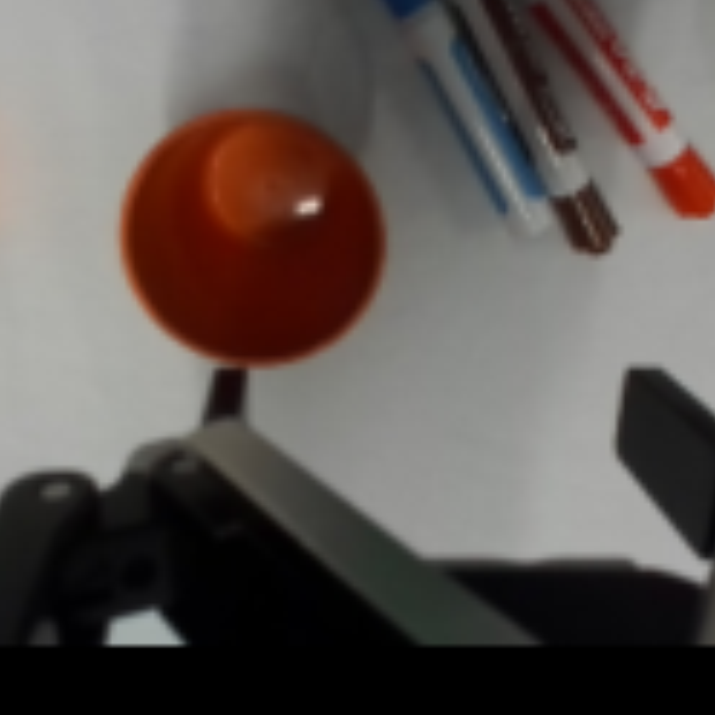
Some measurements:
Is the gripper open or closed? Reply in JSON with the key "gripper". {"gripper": "open"}
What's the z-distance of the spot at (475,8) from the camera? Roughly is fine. Approximately 0.24 metres.
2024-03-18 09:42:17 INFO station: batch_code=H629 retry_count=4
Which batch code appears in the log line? The batch code in the log line is H629.
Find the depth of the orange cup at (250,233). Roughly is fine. Approximately 0.28 metres.
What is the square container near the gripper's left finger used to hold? The container near the gripper's left finger is round, not square, and it looks empty.
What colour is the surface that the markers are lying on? The surface is a pale greyish white.
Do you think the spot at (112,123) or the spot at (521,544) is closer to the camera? The spot at (112,123).
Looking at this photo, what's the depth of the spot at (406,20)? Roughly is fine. Approximately 0.24 metres.
